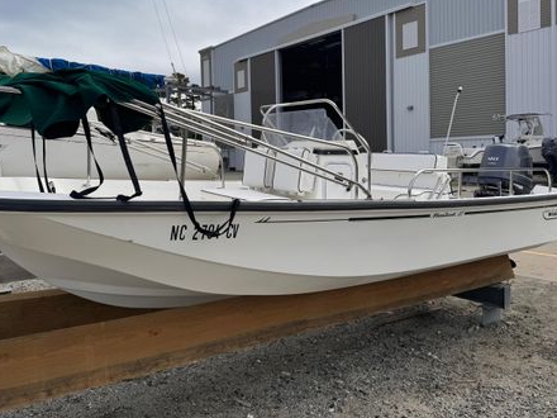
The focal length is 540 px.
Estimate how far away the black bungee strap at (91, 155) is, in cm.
241.4
